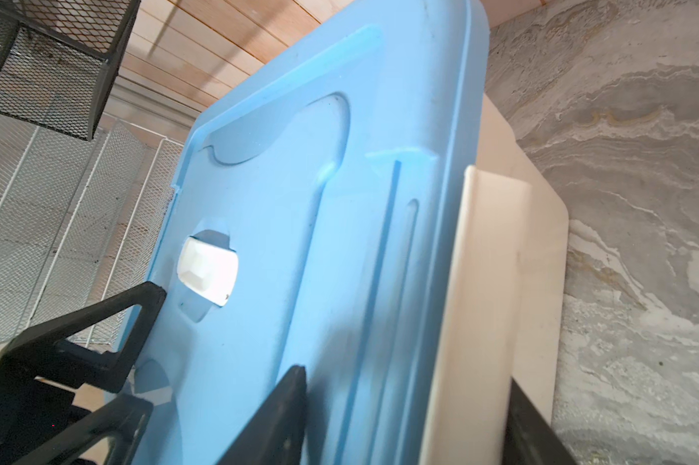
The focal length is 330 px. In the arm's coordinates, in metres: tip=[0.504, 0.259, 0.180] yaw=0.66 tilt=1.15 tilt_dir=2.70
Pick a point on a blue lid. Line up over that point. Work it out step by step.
Blue lid: pixel (327, 158)
Spot straight below the gripper: (585, 378)
Error right in the image ~ -0.014 m
Error up in the image ~ 0.069 m
Image right, in the arm's axes = (cos(yaw), sin(yaw)) = (cos(0.66), sin(0.66)) = (0.790, 0.613)
Image up, in the arm's axes = (-sin(yaw), cos(yaw)) = (-0.613, 0.790)
Move = error right * image right + error up * image up = -0.014 * (0.790, 0.613) + 0.069 * (-0.613, 0.790) = (-0.053, 0.046) m
New position = tip + move = (0.504, 0.259) + (-0.053, 0.046) = (0.451, 0.305) m
Length of the move = sqrt((-0.053)**2 + 0.046**2) = 0.070 m
Lined up already (within 0.02 m)? 0.070 >= 0.02, so no
